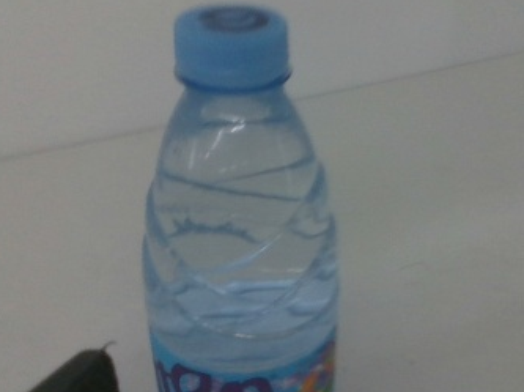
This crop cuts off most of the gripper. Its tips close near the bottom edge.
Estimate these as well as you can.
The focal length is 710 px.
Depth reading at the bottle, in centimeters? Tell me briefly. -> It's roughly 20.0 cm from the lens.
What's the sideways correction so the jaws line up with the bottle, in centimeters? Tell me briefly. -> Maybe 2.5 cm left.
